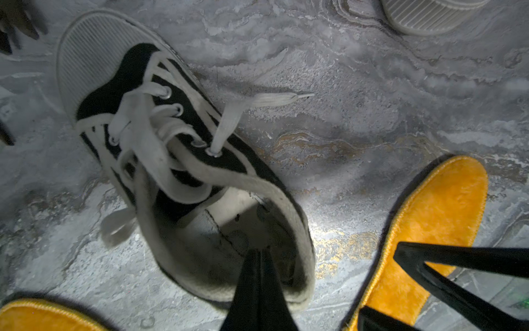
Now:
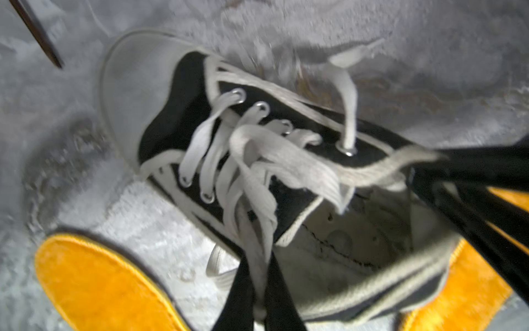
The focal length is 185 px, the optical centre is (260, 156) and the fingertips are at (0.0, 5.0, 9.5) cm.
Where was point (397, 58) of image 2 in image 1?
[316, 115]
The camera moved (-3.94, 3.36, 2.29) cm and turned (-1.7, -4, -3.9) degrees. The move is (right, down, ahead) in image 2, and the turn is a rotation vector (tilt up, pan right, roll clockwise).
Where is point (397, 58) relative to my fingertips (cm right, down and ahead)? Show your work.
Match in image 1: (316, 115)
Lens distortion: small
Corrected for the turn = (316, 115) rotated by (1.7, 4, 3.9) degrees = (334, 113)
Shift in x = 334 - 397 = -63 px
Pixels from centre = 334 - 260 = 74 px
Depth = (focal length * move right - pixels from centre * move ahead) / shift = (185 * (-3.94) - 74 * 2.29) / (-63) = (-728.9 - 169.46) / (-63) = -898.36 / (-63) = 14.3 cm
Right of the camera ~ 10.7 cm
Down from the camera ~ -7.1 cm
Offset = (right, down, depth) - fingertips = (10.7, -7.1, 14.3) - (0.0, 5.0, 9.5) = (10.7, -12.1, 4.8) cm
Would the fingertips close on that exact spot? no
